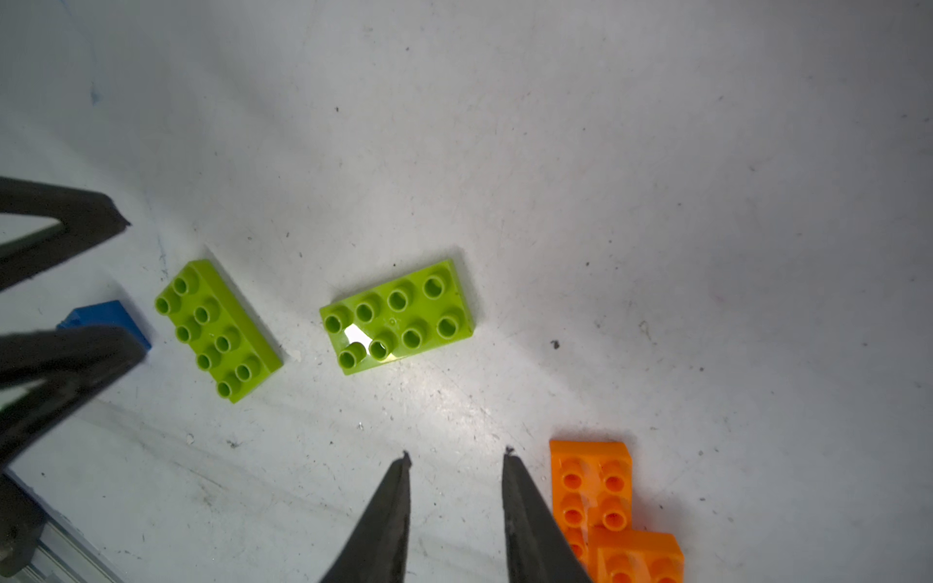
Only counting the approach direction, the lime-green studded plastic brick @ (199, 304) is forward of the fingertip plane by 0.076 metres.
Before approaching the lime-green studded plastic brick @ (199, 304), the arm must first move 0.127 metres to the left and 0.011 metres up.
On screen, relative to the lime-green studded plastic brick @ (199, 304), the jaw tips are lower.
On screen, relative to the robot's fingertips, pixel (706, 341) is higher.
